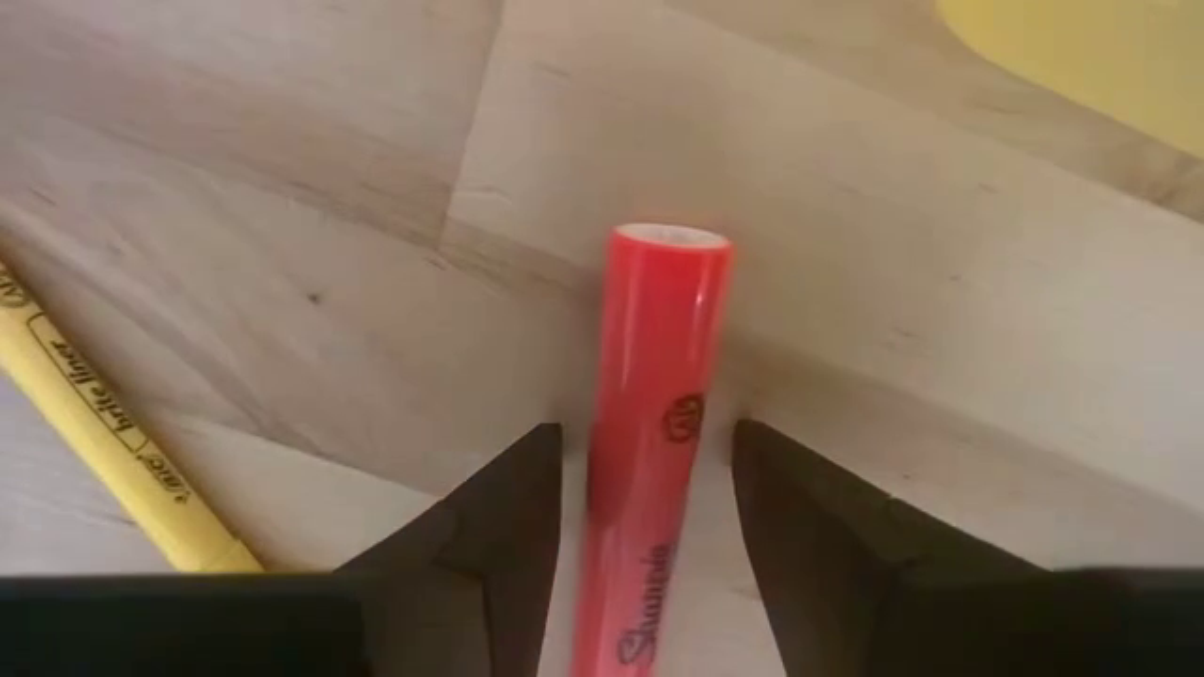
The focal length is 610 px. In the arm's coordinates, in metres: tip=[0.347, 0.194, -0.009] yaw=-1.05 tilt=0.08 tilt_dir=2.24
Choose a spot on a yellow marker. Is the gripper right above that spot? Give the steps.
Yellow marker: pixel (104, 424)
Spot straight below the gripper: (656, 446)
Gap right in the picture ≈ -0.098 m
Gap up in the picture ≈ 0.004 m
Picture right, in the arm's axes = (cos(yaw), sin(yaw)) = (cos(-1.05), sin(-1.05)) = (0.498, -0.867)
Picture up, in the arm's axes = (-sin(yaw), cos(yaw)) = (0.867, 0.498)
Move = gap right × picture right + gap up × picture up = -0.098 × (0.498, -0.867) + 0.004 × (0.867, 0.498) = (-0.045, 0.087) m
Goal = tip + move = (0.347, 0.194) + (-0.045, 0.087) = (0.302, 0.281) m
Distance to move = √((-0.045)² + 0.087²) = 0.098 m
Lined up (within 0.02 m)? 0.098 ≥ 0.02, so no
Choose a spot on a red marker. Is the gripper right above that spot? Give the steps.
Red marker: pixel (659, 358)
Spot straight below the gripper: (656, 446)
Gap right in the picture ≈ -0.001 m
Gap up in the picture ≈ 0.022 m
Picture right, in the arm's axes = (cos(yaw), sin(yaw)) = (cos(-1.05), sin(-1.05)) = (0.498, -0.867)
Picture up, in the arm's axes = (-sin(yaw), cos(yaw)) = (0.867, 0.498)
Move = gap right × picture right + gap up × picture up = -0.001 × (0.498, -0.867) + 0.022 × (0.867, 0.498) = (0.019, 0.012) m
Goal = tip + move = (0.347, 0.194) + (0.019, 0.012) = (0.366, 0.206) m
Distance to move = √(0.019² + 0.012²) = 0.022 m
Lined up (within 0.02 m)? 0.022 ≥ 0.02, so no
